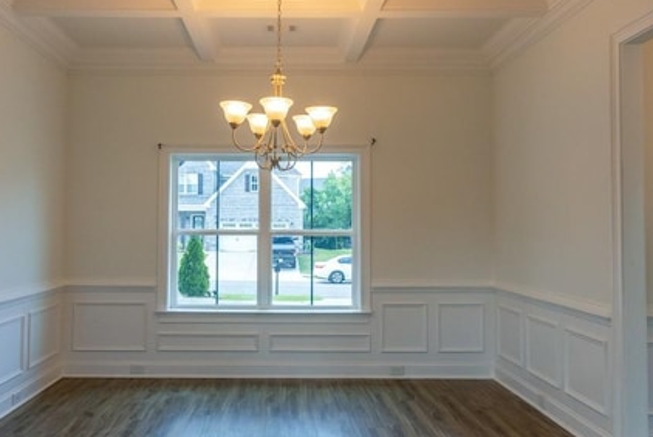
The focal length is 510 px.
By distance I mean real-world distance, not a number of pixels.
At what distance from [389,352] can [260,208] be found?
1.80 metres

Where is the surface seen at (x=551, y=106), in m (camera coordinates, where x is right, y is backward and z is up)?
(1.63, -3.95, 0.82)

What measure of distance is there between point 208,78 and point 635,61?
130 inches

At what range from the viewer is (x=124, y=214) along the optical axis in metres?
4.62

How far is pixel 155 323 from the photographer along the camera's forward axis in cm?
462

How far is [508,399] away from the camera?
430 cm

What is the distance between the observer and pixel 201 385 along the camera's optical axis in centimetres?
441

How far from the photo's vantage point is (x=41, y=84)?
4.08m

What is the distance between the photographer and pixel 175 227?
4797 mm

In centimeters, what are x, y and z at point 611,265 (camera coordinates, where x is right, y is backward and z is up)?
(167, -321, -28)

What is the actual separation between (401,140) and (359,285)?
1.42 metres

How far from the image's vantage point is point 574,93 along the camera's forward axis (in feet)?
11.9

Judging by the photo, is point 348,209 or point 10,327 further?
point 348,209

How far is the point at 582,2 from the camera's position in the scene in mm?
3519

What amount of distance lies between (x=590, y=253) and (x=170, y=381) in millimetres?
3459

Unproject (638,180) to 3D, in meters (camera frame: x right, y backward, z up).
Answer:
(1.77, -3.14, 0.22)

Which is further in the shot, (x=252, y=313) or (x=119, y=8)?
(x=252, y=313)

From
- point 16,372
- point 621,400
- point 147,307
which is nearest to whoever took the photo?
point 621,400

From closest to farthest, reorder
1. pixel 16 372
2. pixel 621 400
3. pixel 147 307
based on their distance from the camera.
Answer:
pixel 621 400, pixel 16 372, pixel 147 307

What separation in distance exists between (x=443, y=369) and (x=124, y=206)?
3.31 meters

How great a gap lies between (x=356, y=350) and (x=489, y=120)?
2486mm

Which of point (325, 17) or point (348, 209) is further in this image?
point (348, 209)

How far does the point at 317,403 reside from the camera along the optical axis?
402 cm
